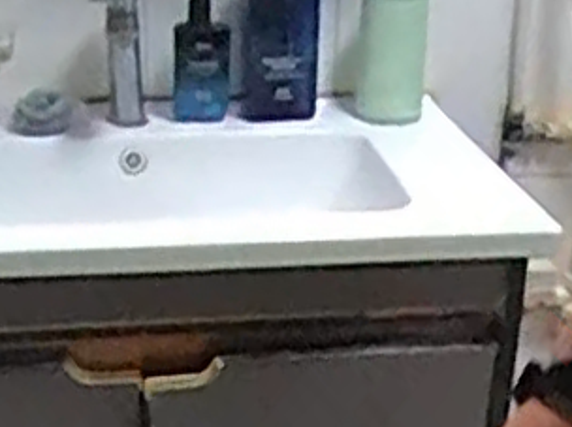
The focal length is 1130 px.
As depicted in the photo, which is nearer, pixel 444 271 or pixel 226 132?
pixel 444 271

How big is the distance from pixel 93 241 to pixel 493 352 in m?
0.499

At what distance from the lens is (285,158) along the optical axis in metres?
1.440

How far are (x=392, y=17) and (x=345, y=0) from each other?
7.7 centimetres

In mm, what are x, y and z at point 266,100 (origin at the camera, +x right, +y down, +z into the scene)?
(-26, -146, 1464)

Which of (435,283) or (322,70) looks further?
(322,70)

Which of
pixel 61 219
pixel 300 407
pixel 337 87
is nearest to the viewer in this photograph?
pixel 300 407

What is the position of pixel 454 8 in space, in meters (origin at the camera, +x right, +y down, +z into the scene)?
(0.216, -0.265, 1.490)

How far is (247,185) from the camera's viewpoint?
142.8 cm

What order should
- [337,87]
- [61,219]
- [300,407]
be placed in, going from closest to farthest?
[300,407] < [61,219] < [337,87]

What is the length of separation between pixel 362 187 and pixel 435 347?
27.0 cm

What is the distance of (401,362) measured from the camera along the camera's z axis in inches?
46.33

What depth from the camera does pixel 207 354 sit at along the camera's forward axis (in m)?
1.114

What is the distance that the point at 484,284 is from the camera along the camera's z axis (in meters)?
1.167

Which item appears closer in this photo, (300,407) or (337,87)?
(300,407)

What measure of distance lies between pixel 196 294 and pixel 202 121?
1.329 ft

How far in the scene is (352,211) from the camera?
4.623ft

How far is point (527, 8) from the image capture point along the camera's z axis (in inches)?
61.32

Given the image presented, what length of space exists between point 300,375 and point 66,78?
528mm

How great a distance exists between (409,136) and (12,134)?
50.6 cm

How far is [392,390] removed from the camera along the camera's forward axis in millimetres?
1182

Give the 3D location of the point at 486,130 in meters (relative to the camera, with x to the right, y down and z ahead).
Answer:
(0.270, -0.112, 1.559)

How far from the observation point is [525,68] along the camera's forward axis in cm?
157.3
